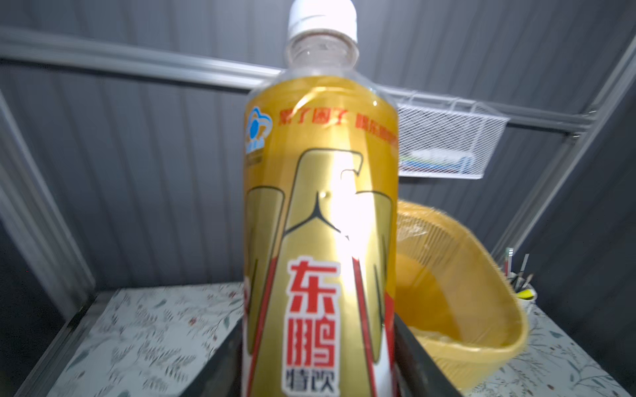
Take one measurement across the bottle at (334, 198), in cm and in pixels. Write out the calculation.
True size ≈ 4.9 cm
Opposite edges: (244, 198), (396, 199)
Size in the image = sqrt((396 - 244)^2 + (199 - 198)^2) = 152 px
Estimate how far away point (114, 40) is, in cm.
32.7
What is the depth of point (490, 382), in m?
0.46
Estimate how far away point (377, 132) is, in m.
0.07
